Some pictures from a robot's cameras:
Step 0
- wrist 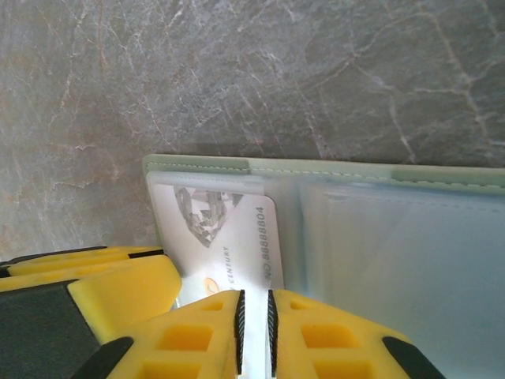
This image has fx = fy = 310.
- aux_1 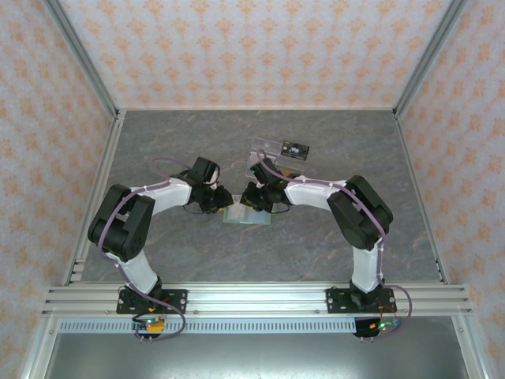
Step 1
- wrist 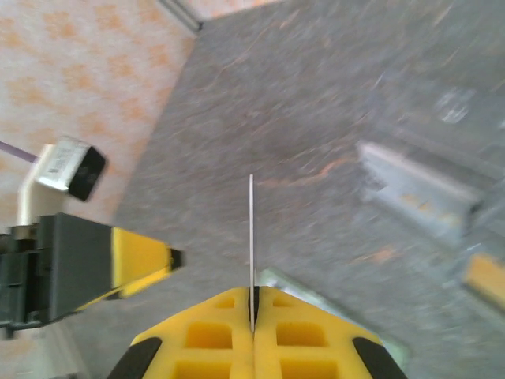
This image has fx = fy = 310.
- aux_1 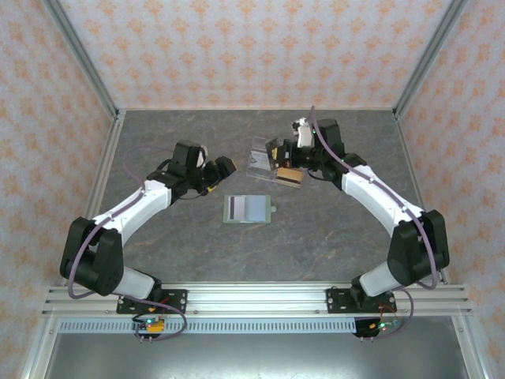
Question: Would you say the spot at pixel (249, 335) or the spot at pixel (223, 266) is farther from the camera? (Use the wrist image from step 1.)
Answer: the spot at pixel (223, 266)

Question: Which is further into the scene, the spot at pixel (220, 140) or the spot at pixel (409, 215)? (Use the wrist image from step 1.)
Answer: the spot at pixel (220, 140)

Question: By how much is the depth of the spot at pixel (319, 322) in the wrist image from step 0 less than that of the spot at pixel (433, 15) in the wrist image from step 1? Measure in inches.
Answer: 10.2 inches

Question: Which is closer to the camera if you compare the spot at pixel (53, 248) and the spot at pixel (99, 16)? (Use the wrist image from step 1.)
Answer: the spot at pixel (53, 248)

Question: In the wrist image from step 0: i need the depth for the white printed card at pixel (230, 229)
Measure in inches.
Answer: about 4.3 inches

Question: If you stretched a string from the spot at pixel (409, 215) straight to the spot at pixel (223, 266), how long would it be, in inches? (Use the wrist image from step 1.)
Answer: about 9.4 inches

